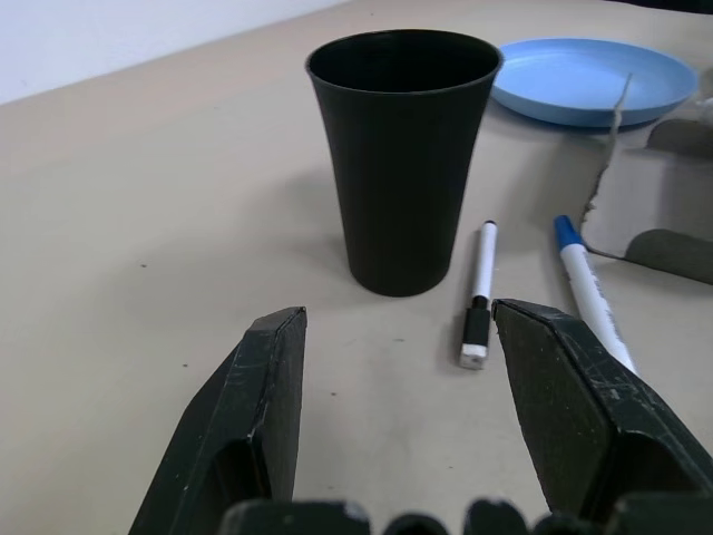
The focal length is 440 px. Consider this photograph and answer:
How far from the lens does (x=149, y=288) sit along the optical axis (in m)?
0.232

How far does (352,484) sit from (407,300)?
0.302ft

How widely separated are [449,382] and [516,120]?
0.262 m

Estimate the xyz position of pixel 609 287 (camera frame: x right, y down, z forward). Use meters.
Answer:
(0.129, 0.009, 0.221)

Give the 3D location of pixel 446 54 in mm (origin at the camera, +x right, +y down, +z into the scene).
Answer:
(40, -97, 196)

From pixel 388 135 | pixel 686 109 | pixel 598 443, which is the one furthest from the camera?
pixel 686 109

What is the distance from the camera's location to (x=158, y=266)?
244 mm

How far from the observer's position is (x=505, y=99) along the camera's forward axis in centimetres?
36.5

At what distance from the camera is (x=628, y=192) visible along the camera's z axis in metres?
0.275

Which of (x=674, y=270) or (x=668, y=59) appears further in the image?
(x=668, y=59)

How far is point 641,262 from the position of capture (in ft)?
0.755

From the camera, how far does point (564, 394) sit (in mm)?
72

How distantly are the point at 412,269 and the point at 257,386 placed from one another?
14.8 centimetres

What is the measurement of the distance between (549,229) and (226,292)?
18.6 cm

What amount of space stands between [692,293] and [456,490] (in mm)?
163

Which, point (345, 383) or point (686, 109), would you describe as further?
point (686, 109)

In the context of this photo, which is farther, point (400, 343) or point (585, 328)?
point (400, 343)

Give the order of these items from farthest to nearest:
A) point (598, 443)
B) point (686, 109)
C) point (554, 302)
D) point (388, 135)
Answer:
point (686, 109)
point (554, 302)
point (388, 135)
point (598, 443)

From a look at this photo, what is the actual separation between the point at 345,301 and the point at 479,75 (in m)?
0.119

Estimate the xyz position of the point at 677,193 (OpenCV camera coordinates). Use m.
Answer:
(0.196, -0.046, 0.264)

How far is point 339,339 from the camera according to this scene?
0.203 m

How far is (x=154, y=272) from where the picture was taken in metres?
0.241

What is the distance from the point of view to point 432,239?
0.656ft
